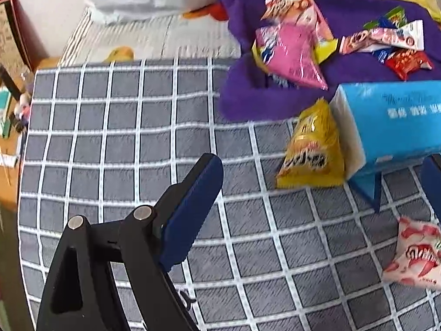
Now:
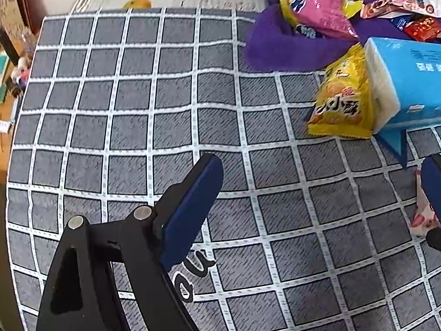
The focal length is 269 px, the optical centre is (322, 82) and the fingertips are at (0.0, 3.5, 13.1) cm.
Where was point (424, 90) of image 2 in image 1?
[395, 139]
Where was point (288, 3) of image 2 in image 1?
[259, 52]
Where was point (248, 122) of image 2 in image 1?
[222, 175]
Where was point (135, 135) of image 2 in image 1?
[124, 188]
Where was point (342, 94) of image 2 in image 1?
[309, 149]
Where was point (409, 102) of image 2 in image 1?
[376, 154]
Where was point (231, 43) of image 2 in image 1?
[206, 95]
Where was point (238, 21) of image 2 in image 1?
[214, 70]
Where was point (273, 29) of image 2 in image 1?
[244, 82]
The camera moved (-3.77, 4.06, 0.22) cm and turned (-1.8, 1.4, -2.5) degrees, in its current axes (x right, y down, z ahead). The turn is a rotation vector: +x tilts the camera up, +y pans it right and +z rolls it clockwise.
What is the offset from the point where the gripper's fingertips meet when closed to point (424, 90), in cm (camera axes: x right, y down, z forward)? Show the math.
In image 1: (395, 139)
Lens distortion: small
Corrected for the turn = (395, 139) rotated by (1.8, -1.4, 2.5) degrees = (385, 133)
Shift in y = 133 - 90 = 43 px
Pixels from centre = 133 - 82 = 51 px
Depth = (focal length × move down - pixels from centre × move ahead) / shift = (269 × 4.06 - 51 × 0.22) / 43 = (1092.14 - 11.22) / 43 = 1080.92 / 43 = 25.1 cm
Right of the camera ≈ 10.0 cm
Down from the camera ≈ 0.8 cm
From the fingertips = (right, down, depth) - fingertips = (10.0, 0.8, 25.1) - (0.0, 3.5, 13.1) = (10.0, -2.7, 12.0) cm
Is that point where the fingertips would close? no
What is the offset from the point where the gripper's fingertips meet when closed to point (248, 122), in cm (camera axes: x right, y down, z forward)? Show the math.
In image 1: (222, 175)
Lens distortion: too large to triangulate
Estimated depth ≈ 22.9 cm
Right of the camera ≈ -6.6 cm
Down from the camera ≈ 3.6 cm
From the fingertips = (right, down, depth) - fingertips = (-6.6, 3.6, 22.9) - (0.0, 3.5, 13.1) = (-6.6, 0.1, 9.8) cm
Is that point where the fingertips would close? no
